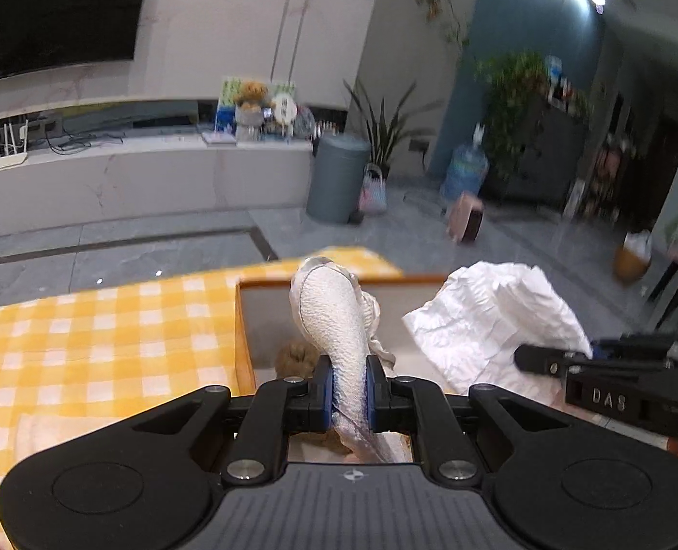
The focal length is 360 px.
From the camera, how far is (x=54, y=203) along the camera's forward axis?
3.836 feet

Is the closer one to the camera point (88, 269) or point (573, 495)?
point (573, 495)

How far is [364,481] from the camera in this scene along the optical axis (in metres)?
0.06

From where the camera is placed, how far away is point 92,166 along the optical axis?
3.910 feet

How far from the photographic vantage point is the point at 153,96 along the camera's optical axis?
137.6cm

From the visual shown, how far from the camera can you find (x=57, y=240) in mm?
1165

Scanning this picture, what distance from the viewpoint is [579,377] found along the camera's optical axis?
13.2 cm

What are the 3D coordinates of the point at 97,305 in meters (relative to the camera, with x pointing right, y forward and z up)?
(-0.308, 0.383, -0.038)

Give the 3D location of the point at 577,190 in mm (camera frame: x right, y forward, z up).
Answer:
(2284, 2857, 823)

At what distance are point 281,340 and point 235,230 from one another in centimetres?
124.4

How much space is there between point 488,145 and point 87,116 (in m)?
2.57

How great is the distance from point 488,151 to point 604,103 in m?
2.30

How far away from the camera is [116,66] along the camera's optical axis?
1191mm

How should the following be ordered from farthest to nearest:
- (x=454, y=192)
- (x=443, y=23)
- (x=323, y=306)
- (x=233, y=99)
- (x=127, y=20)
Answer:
(x=454, y=192)
(x=443, y=23)
(x=233, y=99)
(x=127, y=20)
(x=323, y=306)

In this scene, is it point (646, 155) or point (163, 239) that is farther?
point (646, 155)

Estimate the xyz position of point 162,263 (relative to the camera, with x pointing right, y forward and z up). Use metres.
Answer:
(-0.641, 1.203, 0.044)

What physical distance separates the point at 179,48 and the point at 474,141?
194.8 centimetres

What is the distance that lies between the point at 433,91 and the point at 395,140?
0.54m

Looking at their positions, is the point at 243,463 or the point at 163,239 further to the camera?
the point at 163,239

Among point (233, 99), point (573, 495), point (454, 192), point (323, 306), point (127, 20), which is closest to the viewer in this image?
point (573, 495)

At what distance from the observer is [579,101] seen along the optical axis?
2455 mm

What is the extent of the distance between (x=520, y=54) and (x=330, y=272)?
2827 millimetres

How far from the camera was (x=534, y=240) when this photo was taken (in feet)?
7.00
